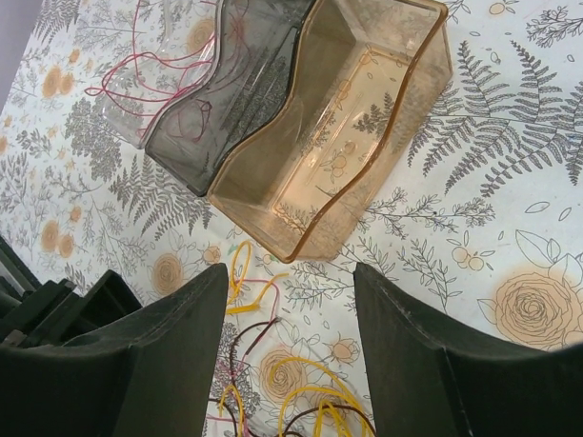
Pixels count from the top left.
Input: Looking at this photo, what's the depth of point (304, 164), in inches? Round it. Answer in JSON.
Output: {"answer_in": 12}
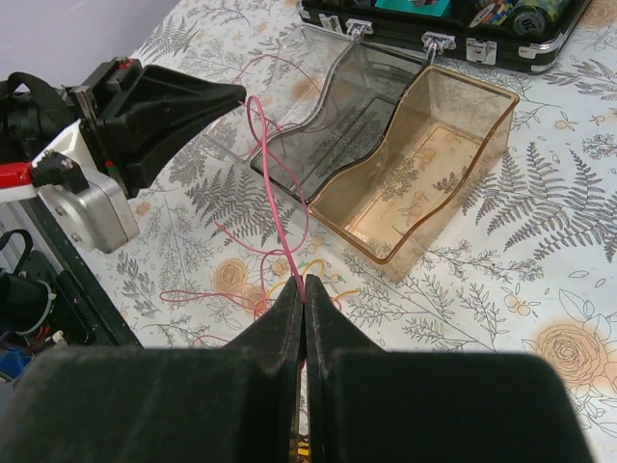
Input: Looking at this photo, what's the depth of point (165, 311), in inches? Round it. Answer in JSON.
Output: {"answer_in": 16}
